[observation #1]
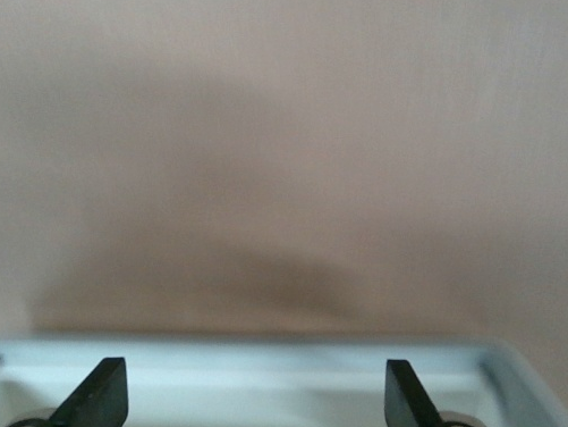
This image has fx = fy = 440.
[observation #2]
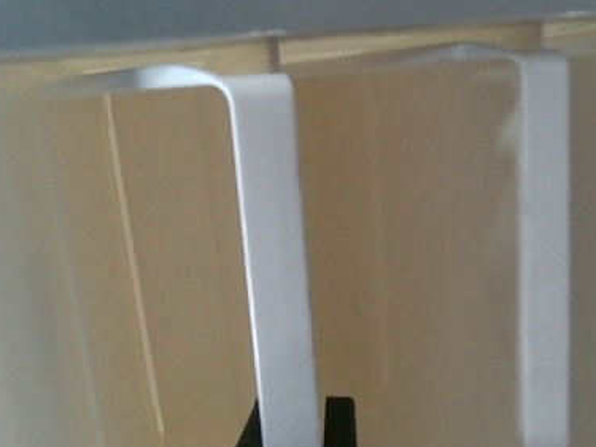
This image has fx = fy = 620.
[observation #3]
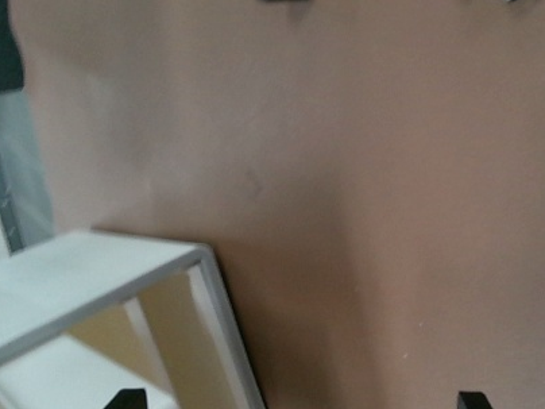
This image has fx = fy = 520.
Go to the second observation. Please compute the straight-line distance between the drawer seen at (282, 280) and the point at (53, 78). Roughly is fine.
0.07 m
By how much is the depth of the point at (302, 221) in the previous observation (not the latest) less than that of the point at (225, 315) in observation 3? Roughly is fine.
0.41 m
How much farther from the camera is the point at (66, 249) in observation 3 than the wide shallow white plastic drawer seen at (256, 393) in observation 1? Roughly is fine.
0.46 m
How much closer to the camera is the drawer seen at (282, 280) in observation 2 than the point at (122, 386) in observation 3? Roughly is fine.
0.22 m
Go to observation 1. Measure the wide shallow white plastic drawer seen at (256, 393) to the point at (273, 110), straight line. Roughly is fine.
0.14 m
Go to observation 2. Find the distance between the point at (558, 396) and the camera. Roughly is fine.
0.15 m
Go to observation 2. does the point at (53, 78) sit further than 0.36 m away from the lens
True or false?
False
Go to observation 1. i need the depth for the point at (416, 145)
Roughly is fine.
0.20 m
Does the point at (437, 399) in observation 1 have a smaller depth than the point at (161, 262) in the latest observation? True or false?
True
